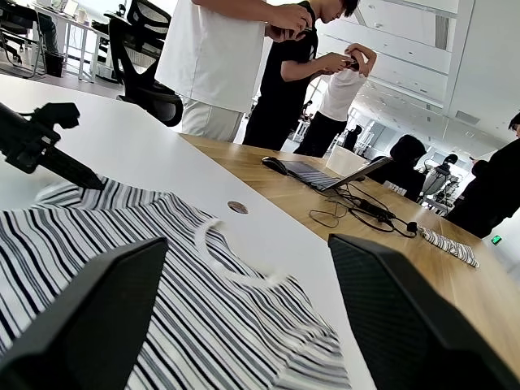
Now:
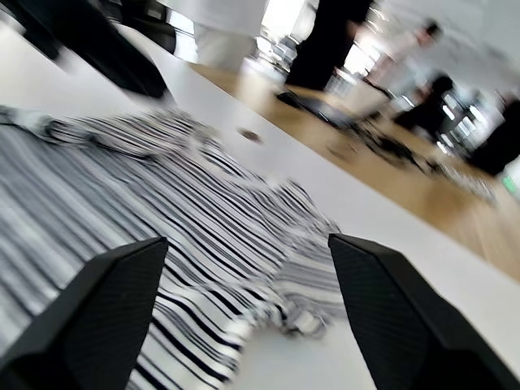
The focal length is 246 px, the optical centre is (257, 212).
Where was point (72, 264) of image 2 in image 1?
hidden
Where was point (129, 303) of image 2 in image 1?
on the gripper
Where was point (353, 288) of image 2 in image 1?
on the gripper
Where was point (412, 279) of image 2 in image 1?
on the gripper
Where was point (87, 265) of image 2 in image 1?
on the gripper
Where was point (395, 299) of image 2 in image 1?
on the gripper
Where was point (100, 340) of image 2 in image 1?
on the gripper
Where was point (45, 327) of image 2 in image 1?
on the gripper
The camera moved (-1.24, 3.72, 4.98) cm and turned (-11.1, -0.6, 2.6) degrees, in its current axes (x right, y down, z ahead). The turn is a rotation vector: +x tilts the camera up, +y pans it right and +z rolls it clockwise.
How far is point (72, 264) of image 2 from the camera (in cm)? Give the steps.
Match in image 1: hidden, so can't triangulate
Depth ≈ 15.9 cm
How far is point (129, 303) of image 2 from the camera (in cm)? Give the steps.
Match in image 1: it moves with the camera, so can't triangulate
Depth ≈ 7.3 cm
